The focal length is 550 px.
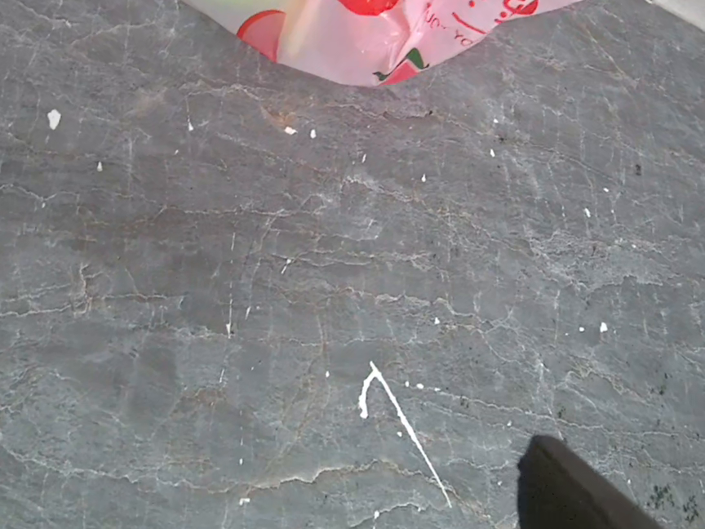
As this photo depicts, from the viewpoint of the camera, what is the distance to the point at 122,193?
0.852ft

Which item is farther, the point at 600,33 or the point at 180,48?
the point at 600,33

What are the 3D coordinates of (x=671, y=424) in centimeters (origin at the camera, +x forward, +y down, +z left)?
(36.9, 7.9, -17.5)

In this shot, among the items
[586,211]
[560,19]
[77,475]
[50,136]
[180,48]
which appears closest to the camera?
[77,475]

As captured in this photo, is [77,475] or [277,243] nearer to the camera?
[77,475]

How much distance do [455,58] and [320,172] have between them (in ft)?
0.46

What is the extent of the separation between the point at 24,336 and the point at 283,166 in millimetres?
154

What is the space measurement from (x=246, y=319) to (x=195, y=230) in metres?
0.05

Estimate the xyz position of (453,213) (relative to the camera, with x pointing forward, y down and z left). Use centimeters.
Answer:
(34.4, -3.1, -5.7)

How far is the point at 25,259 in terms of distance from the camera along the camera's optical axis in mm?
233

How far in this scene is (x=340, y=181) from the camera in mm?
316

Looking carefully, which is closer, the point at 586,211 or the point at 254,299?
the point at 254,299

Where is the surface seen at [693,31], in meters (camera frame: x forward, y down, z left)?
(0.504, -0.190, -0.285)

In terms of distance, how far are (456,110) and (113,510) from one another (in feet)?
0.94

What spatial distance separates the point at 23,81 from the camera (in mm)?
249

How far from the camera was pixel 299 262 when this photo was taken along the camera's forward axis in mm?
293

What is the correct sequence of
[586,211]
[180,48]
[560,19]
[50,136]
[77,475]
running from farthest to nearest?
[560,19] → [586,211] → [180,48] → [50,136] → [77,475]

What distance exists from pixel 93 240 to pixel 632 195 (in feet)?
1.16

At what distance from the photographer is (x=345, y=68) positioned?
30.4 cm

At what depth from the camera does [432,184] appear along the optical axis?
0.34 metres

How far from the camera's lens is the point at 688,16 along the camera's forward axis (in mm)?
522

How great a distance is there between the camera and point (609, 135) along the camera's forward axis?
1.382 feet

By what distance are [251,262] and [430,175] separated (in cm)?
12.8
